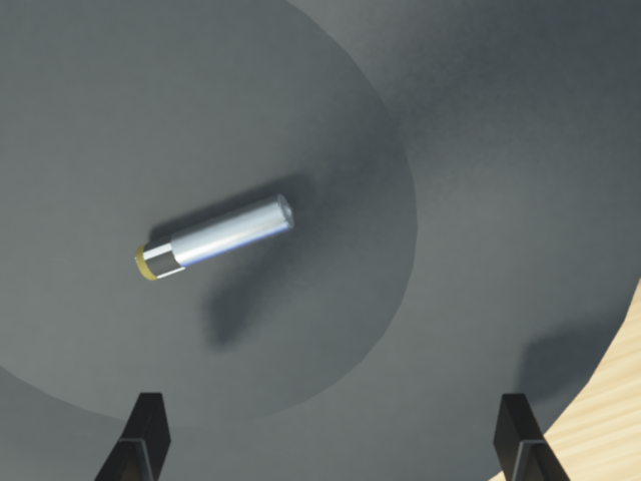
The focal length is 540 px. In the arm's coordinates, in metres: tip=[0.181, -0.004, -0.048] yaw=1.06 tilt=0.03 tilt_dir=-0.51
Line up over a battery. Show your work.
Battery: at (215, 236)
Going straight down, the gripper lands at: (331, 362)
Error right in the image ~ -0.031 m
Error up in the image ~ 0.053 m
Image right, in the arm's axes = (cos(yaw), sin(yaw)) = (cos(1.06), sin(1.06)) = (0.489, 0.872)
Image up, in the arm's axes = (-sin(yaw), cos(yaw)) = (-0.872, 0.489)
Move = error right * image right + error up * image up = -0.031 * (0.489, 0.872) + 0.053 * (-0.872, 0.489) = (-0.061, -0.001) m
Goal = tip + move = (0.181, -0.004) + (-0.061, -0.001) = (0.120, -0.005) m
Length of the move = sqrt((-0.061)**2 + (-0.001)**2) = 0.061 m
Already lined up (within 0.02 m)? 0.061 >= 0.02, so no
